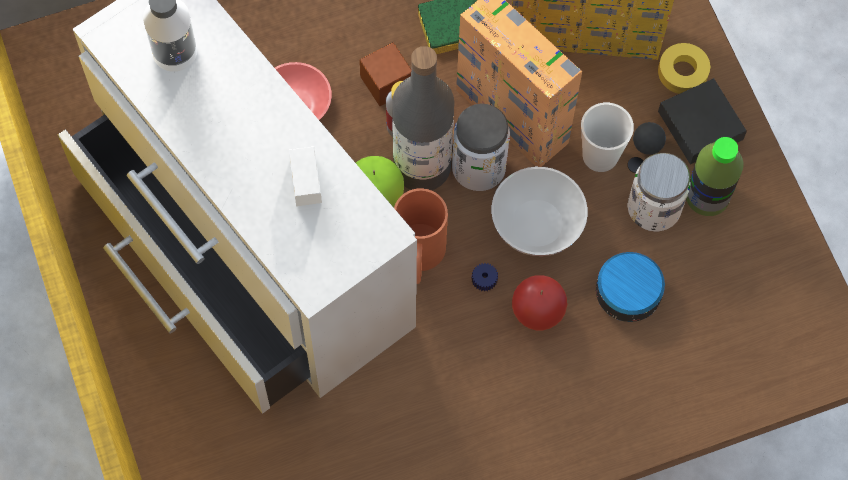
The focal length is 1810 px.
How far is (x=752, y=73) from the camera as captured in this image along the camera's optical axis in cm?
312.0

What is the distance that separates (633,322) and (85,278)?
703 mm

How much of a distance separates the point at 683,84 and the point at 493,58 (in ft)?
1.010

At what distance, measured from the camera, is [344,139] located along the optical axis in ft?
7.870

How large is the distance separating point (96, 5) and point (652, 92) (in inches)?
30.10

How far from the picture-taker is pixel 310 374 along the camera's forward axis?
221.4 cm

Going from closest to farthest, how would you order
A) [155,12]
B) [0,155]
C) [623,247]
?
[155,12] < [623,247] < [0,155]

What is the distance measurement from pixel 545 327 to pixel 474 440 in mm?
166

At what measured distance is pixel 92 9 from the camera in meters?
2.470

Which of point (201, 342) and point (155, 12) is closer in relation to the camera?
point (155, 12)

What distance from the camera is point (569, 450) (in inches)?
88.20

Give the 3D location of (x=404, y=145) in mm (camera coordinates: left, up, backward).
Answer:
(24, 118, -2258)

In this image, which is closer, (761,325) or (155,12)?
(155,12)

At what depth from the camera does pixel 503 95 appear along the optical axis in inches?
90.76

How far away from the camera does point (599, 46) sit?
95.59 inches

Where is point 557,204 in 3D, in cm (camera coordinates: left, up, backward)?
(-17.4, 4.6, -235.7)

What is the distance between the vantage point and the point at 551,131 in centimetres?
230.0
